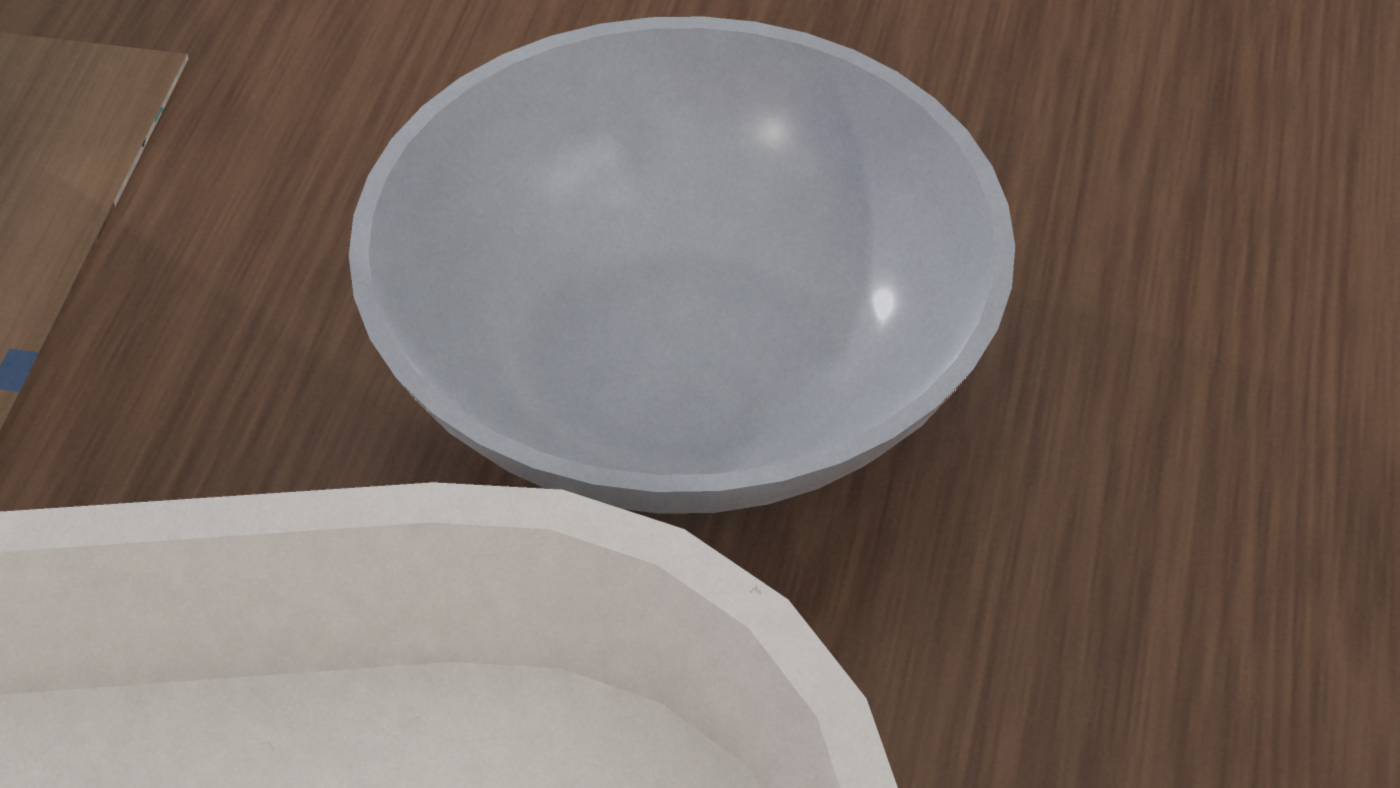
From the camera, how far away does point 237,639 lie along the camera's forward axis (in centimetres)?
29.8

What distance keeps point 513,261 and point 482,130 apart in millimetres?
22

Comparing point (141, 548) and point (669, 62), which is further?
point (669, 62)

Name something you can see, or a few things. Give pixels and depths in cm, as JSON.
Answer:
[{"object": "bowl", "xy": [682, 261], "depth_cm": 35.9}]

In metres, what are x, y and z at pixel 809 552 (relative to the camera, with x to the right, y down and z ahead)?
(0.017, 0.024, 0.325)

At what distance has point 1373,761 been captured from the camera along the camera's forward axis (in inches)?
11.85

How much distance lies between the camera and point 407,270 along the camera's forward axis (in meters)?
0.335

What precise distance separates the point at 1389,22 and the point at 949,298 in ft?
0.425

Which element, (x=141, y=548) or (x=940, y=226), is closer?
(x=141, y=548)

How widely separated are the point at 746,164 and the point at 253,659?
0.122m

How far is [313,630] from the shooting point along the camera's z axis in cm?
29.8

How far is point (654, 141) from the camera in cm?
36.4

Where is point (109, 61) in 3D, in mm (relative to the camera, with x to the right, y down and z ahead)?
(-110, -62, 397)

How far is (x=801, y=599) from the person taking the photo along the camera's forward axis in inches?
12.56

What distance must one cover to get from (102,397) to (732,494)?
11.3 cm

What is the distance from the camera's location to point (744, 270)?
0.358 m

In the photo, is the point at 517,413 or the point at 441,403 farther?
the point at 517,413

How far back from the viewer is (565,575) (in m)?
0.287
